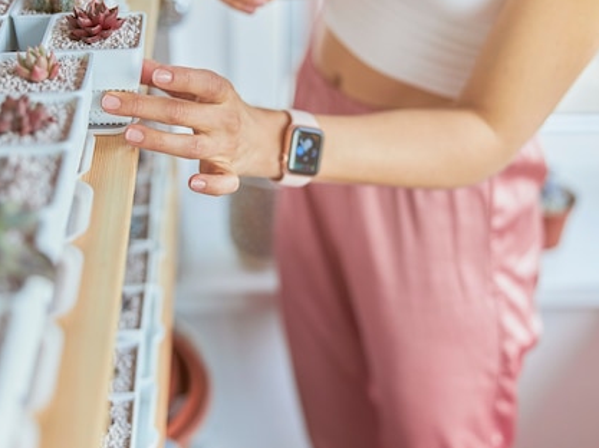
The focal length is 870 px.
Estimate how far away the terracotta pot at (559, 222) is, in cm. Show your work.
Opposite edges: (567, 189), (544, 248)
True size ≈ 9.4 cm
Size in the image = √((567 − 544)² + (248 − 189)²) = 63 px
Depth = focal length × true size ÷ size in the image = 870 × 9.4 ÷ 63 = 129.8 cm
